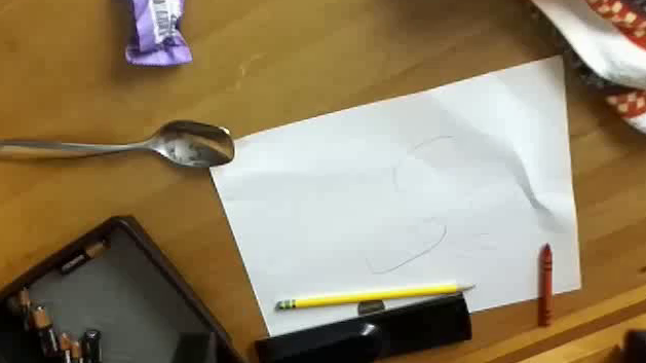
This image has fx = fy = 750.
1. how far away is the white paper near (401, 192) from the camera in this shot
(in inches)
It's 24.4 inches away.
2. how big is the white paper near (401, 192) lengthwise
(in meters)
I'd say 0.279 meters.
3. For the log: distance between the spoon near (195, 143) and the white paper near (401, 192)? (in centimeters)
Around 17.3 centimeters.
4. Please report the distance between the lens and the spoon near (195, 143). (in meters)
Looks like 0.576 meters.
